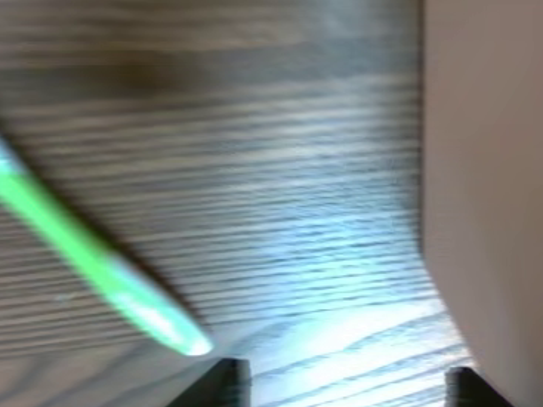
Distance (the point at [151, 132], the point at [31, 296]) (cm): 6.7
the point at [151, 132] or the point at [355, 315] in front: point at [151, 132]
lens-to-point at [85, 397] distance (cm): 18.0
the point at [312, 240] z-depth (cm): 15.3
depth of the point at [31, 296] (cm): 16.0
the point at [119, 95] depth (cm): 13.3
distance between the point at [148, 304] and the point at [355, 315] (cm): 6.9
